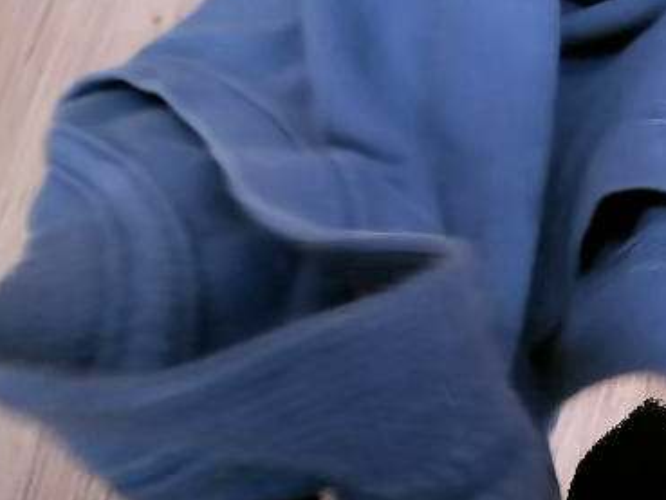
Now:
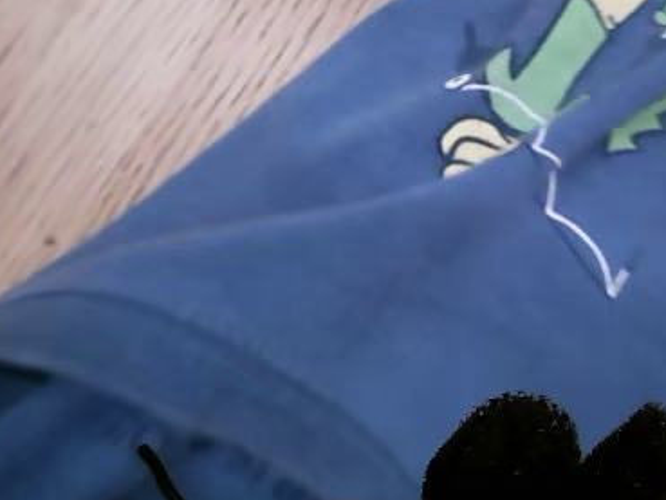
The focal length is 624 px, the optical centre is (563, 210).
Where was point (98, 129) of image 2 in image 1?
out of view
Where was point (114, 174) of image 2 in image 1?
out of view
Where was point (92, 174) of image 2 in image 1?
out of view
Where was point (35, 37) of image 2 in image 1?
out of view
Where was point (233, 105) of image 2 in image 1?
out of view
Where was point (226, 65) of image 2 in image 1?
out of view
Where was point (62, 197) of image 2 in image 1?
out of view
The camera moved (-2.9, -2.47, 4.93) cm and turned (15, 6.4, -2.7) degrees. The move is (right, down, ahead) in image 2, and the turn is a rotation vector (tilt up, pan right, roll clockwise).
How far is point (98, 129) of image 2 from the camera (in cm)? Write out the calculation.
Match in image 1: out of view, so can't triangulate
Depth by eye: about 16.6 cm
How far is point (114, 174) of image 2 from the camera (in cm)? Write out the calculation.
Match in image 1: out of view, so can't triangulate
Depth by eye: about 16.5 cm
